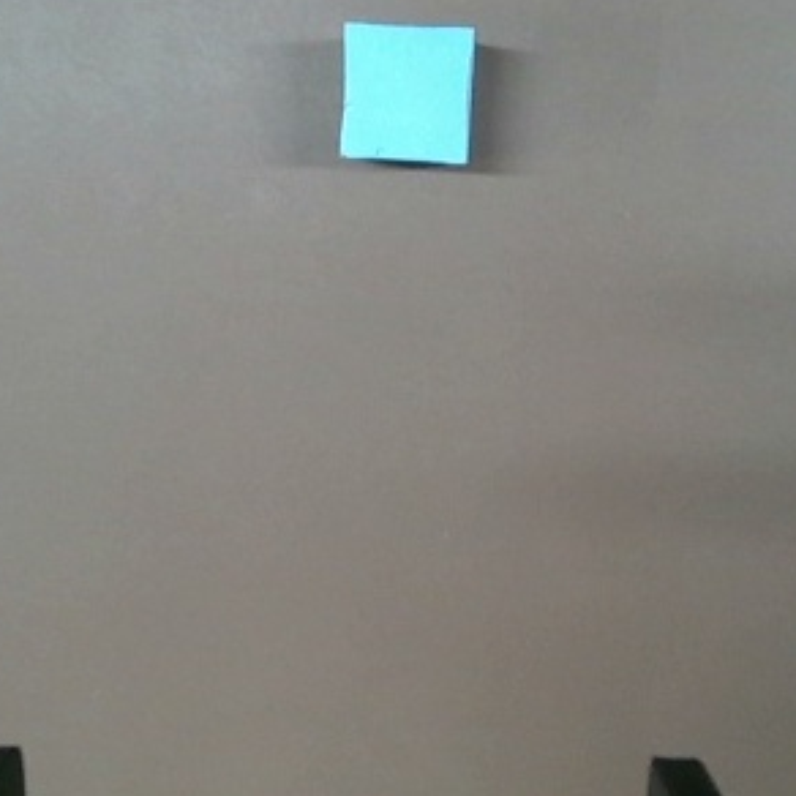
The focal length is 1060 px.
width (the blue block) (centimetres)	5.7
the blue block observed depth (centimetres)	47.5
